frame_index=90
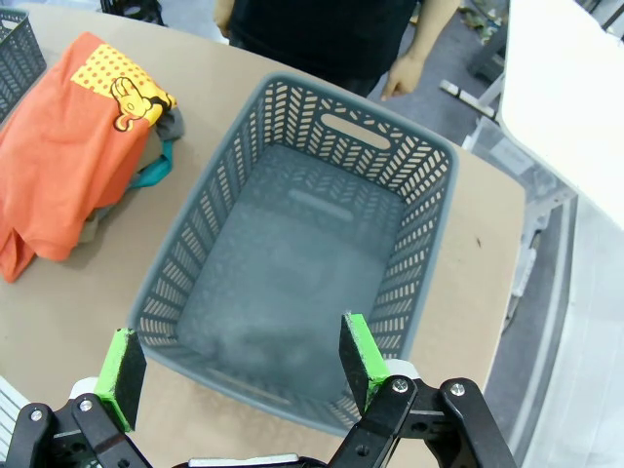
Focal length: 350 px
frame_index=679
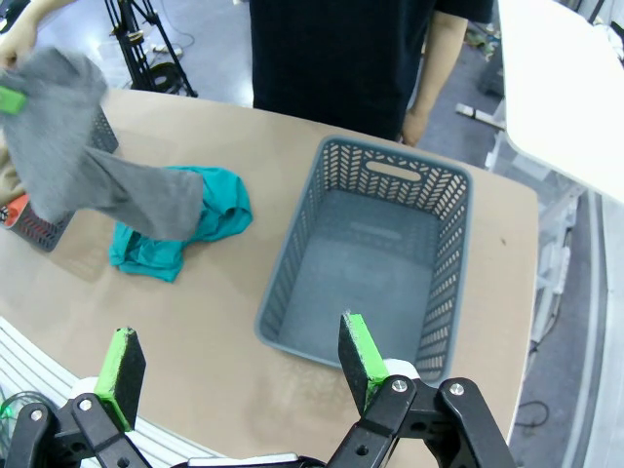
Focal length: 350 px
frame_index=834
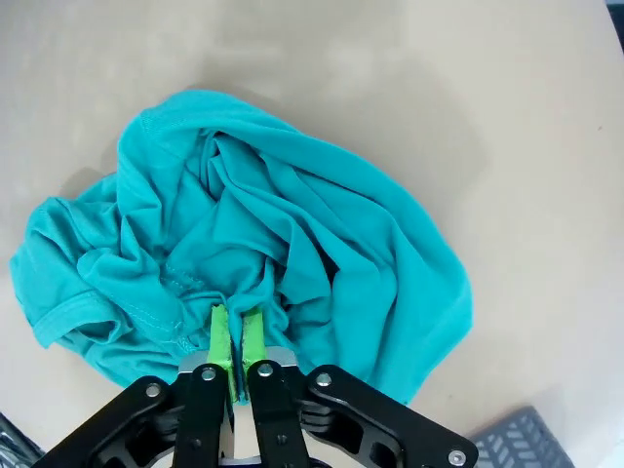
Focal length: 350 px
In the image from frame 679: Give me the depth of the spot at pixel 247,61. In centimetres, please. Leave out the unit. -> 201.7
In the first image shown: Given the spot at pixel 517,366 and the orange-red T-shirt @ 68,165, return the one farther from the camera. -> spot at pixel 517,366
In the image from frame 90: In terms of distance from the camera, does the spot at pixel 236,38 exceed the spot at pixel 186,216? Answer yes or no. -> yes
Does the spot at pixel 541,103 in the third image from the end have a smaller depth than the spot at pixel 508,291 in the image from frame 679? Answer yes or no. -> no
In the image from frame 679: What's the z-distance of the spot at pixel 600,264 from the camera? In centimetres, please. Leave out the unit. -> 138.9
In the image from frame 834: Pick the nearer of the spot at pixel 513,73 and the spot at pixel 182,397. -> spot at pixel 182,397
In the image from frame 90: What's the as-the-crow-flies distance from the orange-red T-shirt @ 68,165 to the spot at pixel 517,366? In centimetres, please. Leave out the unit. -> 163.5
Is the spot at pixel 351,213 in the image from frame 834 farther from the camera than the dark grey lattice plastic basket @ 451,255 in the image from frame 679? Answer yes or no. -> no
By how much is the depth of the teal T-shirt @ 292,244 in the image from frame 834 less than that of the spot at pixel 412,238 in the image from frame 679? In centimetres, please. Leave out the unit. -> 40.9
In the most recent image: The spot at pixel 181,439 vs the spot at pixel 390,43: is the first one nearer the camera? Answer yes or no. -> yes
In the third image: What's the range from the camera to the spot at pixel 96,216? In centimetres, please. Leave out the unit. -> 13.4
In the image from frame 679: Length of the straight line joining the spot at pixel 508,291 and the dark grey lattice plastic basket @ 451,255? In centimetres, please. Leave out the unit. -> 15.1
